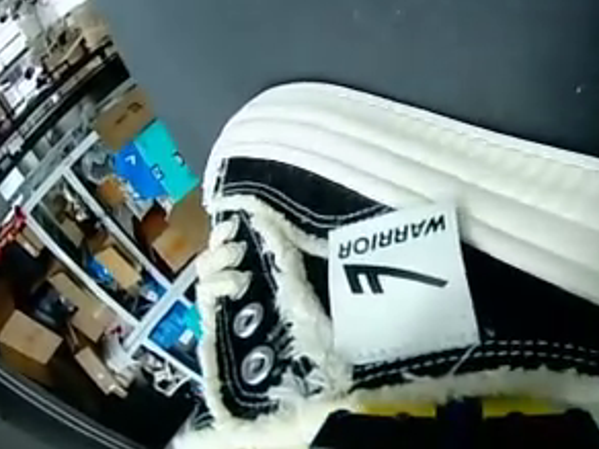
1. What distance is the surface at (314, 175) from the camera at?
0.130 m
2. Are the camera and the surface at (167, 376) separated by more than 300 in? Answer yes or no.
No
